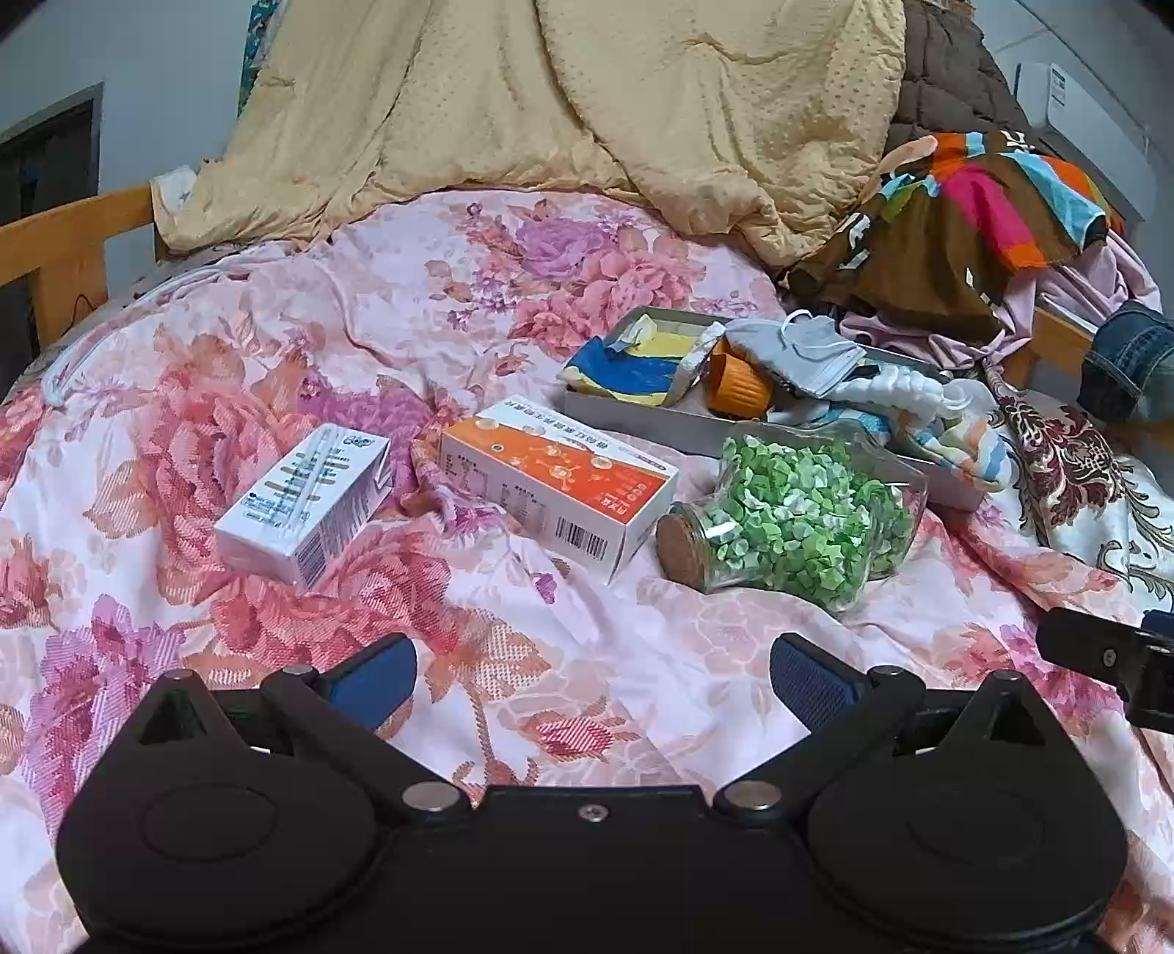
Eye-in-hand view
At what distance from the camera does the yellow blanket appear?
The yellow blanket appears at a camera distance of 79.0 cm.

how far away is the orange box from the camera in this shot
Relative to the camera, the orange box sits at a depth of 30.0 cm.

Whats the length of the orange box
The overall length of the orange box works out to 13.4 cm.

